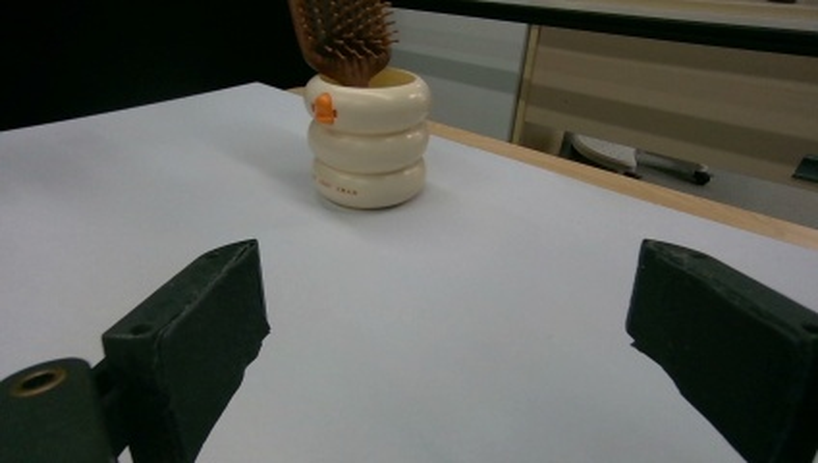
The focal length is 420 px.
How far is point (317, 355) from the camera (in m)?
0.225
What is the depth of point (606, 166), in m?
1.879
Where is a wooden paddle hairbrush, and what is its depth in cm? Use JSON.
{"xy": [344, 33], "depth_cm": 32.9}
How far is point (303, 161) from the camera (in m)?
0.436
